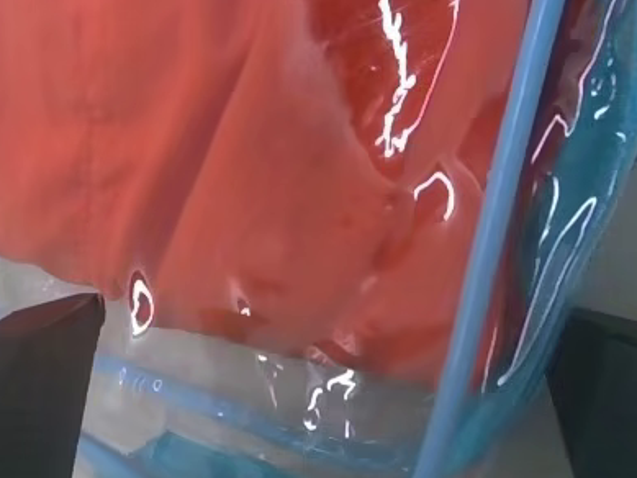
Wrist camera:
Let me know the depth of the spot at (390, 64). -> Roughly 0.091 meters from the viewpoint.
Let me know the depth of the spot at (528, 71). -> Roughly 0.077 meters from the viewpoint.
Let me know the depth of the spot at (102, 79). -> Roughly 0.126 meters from the viewpoint.
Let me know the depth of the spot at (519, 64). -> Roughly 0.078 meters from the viewpoint.
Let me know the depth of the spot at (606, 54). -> Roughly 0.076 meters from the viewpoint.
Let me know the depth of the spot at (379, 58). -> Roughly 0.091 meters from the viewpoint.
